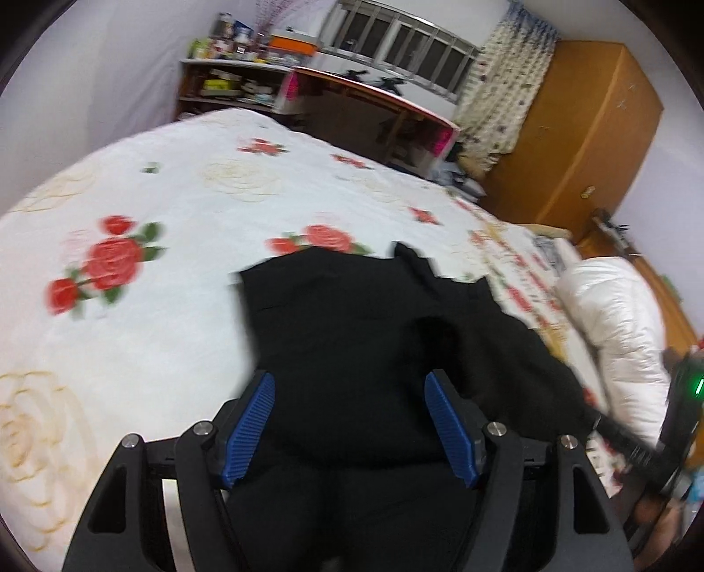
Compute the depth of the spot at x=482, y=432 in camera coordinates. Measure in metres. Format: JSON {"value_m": 0.070}
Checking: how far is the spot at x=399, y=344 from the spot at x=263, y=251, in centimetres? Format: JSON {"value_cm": 22.8}
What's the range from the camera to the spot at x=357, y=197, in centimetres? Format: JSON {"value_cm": 63.6}
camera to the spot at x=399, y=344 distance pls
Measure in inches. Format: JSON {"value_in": 10.3}
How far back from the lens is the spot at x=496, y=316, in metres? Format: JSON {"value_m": 0.385}
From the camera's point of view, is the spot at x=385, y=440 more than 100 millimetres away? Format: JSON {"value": true}
